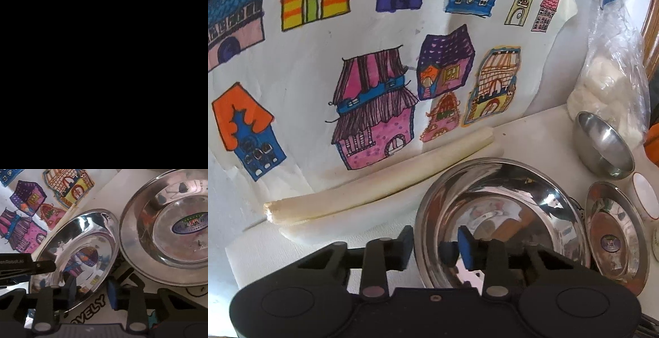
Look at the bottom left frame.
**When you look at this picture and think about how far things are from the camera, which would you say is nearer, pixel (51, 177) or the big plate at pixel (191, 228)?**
The big plate at pixel (191, 228) is nearer.

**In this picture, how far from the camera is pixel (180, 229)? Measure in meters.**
Maybe 0.164 meters.

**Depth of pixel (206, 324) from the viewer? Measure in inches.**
I'd estimate 2.1 inches.

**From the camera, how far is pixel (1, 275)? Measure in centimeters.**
Looks like 15.5 centimeters.

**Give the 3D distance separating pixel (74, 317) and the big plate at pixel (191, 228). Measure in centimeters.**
They're about 17.0 centimeters apart.

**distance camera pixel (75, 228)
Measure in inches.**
About 8.9 inches.

